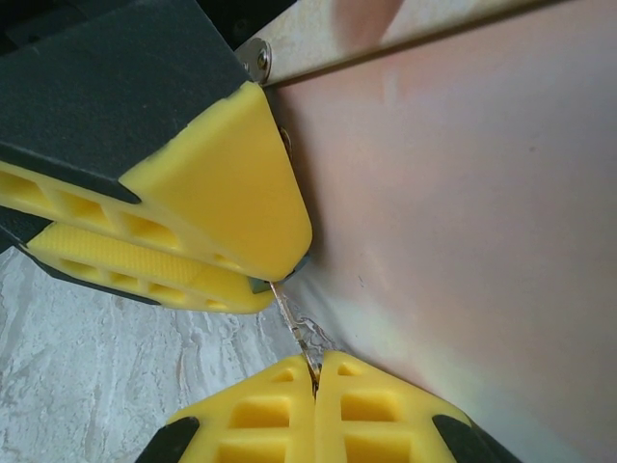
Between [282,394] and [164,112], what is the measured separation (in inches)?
2.25

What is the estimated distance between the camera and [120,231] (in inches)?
2.97

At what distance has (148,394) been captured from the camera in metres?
0.229

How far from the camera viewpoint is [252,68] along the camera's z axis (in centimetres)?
9.5

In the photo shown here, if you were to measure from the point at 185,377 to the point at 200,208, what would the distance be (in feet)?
0.641

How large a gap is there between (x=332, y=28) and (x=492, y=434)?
0.074 metres

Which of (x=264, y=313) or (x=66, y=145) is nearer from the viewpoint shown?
(x=66, y=145)

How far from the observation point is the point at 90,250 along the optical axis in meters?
0.092

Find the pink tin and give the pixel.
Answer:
(463, 222)

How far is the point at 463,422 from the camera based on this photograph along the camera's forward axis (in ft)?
0.203

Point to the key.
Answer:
[298, 334]

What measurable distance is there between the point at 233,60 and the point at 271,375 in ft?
0.220

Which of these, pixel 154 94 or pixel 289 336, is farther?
pixel 289 336

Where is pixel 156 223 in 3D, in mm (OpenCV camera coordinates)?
(-31, -2, 77)

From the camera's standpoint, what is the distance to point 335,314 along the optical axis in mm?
97

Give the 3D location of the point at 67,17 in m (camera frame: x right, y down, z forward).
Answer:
(-0.052, -0.046, 0.080)

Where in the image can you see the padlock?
(260, 285)

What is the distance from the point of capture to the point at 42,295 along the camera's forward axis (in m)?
0.322

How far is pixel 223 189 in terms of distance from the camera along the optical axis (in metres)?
0.071

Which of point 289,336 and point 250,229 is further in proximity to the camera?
point 289,336
